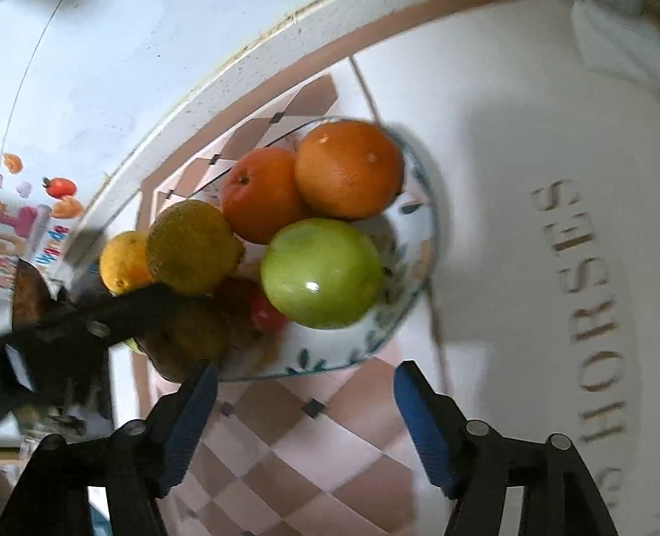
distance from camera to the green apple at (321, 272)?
13.3 cm
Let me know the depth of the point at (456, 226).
16.0 cm
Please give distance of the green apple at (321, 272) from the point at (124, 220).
40.7 cm
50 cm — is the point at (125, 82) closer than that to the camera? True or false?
True
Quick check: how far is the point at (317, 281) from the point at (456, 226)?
8.4 cm
